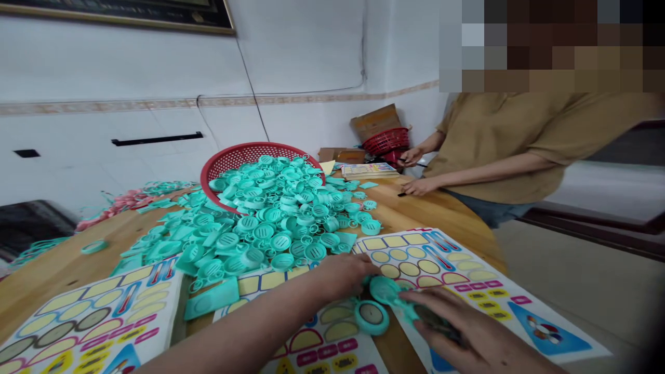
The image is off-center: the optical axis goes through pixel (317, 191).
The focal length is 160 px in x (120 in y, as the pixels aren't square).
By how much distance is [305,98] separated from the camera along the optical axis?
151.0 centimetres

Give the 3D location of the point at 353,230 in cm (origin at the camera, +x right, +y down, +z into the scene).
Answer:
(9.7, 14.0, 44.2)

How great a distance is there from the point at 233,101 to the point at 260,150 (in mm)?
1059

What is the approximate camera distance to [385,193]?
66.3 centimetres

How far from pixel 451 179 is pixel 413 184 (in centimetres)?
10.8

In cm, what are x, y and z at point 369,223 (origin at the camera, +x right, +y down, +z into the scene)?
(14.3, 11.5, 44.4)

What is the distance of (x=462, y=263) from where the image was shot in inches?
12.50

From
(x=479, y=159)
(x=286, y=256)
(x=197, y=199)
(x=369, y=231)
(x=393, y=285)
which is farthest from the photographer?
(x=197, y=199)

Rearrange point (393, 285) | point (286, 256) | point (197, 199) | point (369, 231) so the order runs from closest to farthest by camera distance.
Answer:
point (393, 285) < point (286, 256) < point (369, 231) < point (197, 199)

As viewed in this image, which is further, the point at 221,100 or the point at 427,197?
the point at 221,100

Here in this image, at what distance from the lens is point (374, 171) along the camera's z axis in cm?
84.7

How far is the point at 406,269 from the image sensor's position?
316 millimetres

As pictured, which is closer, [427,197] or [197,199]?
[427,197]

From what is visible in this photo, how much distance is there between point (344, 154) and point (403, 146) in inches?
27.10

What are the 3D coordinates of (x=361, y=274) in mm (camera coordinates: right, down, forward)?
(64, 161, 237)

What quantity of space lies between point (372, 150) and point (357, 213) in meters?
1.569

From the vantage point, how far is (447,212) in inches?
19.62

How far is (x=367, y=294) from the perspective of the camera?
266mm

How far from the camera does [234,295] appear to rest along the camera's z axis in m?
0.291

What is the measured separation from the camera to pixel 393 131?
5.512 feet

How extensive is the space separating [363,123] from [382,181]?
3.808ft

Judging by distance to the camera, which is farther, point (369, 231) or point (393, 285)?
point (369, 231)

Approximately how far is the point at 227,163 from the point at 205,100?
111.1 centimetres
